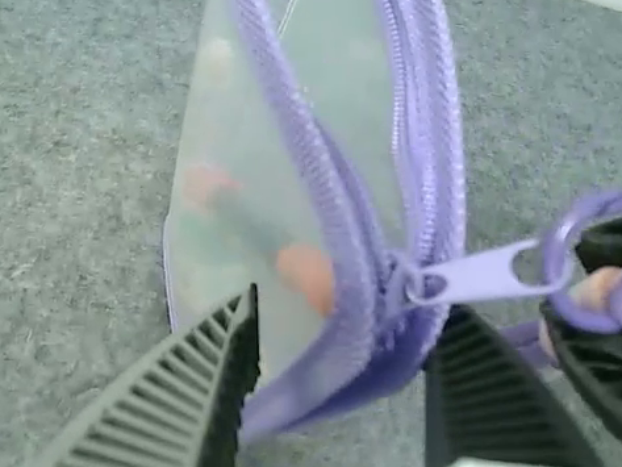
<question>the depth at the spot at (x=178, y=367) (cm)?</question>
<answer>roughly 9.9 cm</answer>
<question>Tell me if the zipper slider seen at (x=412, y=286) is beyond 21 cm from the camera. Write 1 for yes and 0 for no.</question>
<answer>0</answer>
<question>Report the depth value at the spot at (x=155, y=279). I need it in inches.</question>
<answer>roughly 11.6 in</answer>
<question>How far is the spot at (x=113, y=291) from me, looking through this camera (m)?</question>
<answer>roughly 0.285 m</answer>
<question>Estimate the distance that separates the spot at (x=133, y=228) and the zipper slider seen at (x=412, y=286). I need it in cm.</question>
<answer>roughly 22.7 cm</answer>
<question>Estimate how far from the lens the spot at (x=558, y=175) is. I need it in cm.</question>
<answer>roughly 44.2 cm</answer>
